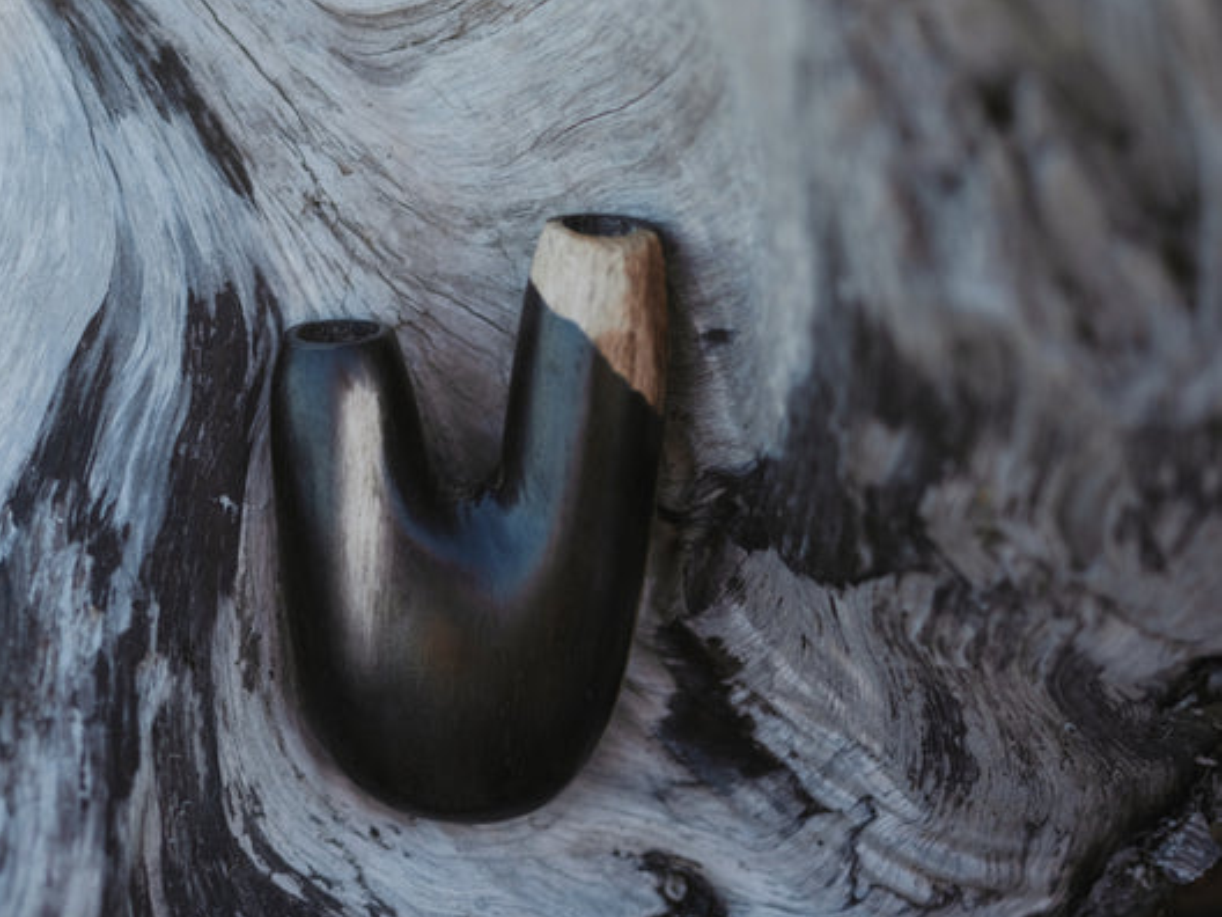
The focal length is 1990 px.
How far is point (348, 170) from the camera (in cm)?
28.1
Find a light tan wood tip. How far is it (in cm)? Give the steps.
Position in the image: (609, 292)
Edges: (568, 216), (663, 408)
Span in the image = sqrt((663 - 568)^2 + (408 - 216)^2) = 214 px
Real span ≈ 2.7 cm
Distance = focal length * real span / span in the image = 1990 * 2.7 / 214 = 25.1 cm
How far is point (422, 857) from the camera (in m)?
0.272
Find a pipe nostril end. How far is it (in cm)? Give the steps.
Position in the image: (339, 332)
Edges: (288, 334), (387, 329)
Span in the image = sqrt((387 - 288)^2 + (334 - 329)^2) = 99 px
Real span ≈ 1.3 cm
Distance = focal length * real span / span in the image = 1990 * 1.3 / 99 = 26.1 cm
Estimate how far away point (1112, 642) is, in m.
0.247
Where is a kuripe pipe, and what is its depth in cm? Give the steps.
Position in the image: (484, 568)
Edges: (392, 800), (577, 216)
Span in the image = sqrt((577 - 392)^2 + (800 - 216)^2) = 613 px
Real span ≈ 7.9 cm
Distance = focal length * real span / span in the image = 1990 * 7.9 / 613 = 25.6 cm
